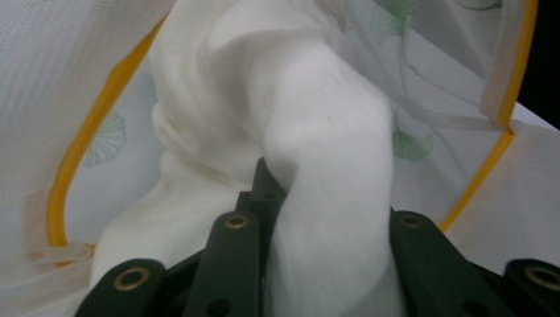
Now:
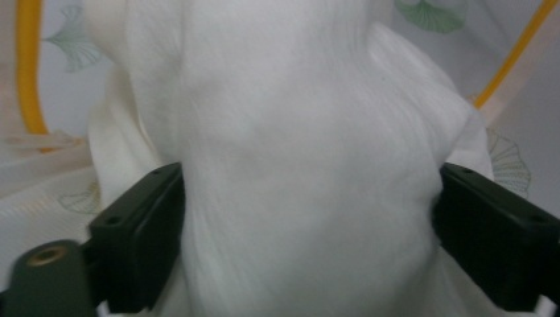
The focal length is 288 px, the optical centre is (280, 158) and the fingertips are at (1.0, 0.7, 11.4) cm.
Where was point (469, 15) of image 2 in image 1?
[433, 146]
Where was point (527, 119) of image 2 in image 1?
[478, 247]
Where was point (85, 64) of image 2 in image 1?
[102, 159]
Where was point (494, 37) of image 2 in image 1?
[452, 169]
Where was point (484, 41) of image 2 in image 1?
[444, 172]
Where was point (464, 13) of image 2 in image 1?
[430, 144]
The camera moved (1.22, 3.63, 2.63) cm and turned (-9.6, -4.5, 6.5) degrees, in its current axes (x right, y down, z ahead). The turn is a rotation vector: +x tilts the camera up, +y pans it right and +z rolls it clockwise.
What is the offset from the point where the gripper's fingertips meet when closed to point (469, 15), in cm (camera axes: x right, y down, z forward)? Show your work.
Match in image 1: (433, 146)
Lens distortion: small
Corrected for the turn = (433, 146) rotated by (9.6, 4.5, -6.5) degrees = (463, 75)
Parallax in y = 75 - 15 = 60 px
Pixels from centre = 75 - 158 = -83 px
Depth = (focal length * move down - pixels from centre * move ahead) / parallax = (288 * 3.63 - (-83) * 2.63) / 60 = (1045.44 - (-218.29)) / 60 = 1263.73 / 60 = 21.1 cm
Right of the camera ≈ 14.0 cm
Down from the camera ≈ -10.6 cm
Offset = (right, down, depth) - fingertips = (14.0, -10.6, 21.1) - (1.0, 0.7, 11.4) = (13.0, -11.3, 9.7) cm
If I closed now, would that point be between the fingertips? no
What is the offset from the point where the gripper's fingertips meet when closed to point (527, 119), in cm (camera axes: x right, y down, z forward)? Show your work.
Match in image 1: (478, 247)
Lens distortion: small
Corrected for the turn = (478, 247) rotated by (9.6, 4.5, -6.5) degrees = (513, 176)
Parallax in y = 176 - 119 = 57 px
Pixels from centre = 176 - 158 = 18 px
Depth = (focal length * move down - pixels from centre * move ahead) / parallax = (288 * 3.63 - 18 * 2.63) / 57 = (1045.44 - 47.34) / 57 = 998.1 / 57 = 17.5 cm
Right of the camera ≈ 15.2 cm
Down from the camera ≈ -2.4 cm
Offset = (right, down, depth) - fingertips = (15.2, -2.4, 17.5) - (1.0, 0.7, 11.4) = (14.2, -3.1, 6.1) cm
If I closed now, would that point be between the fingertips? no
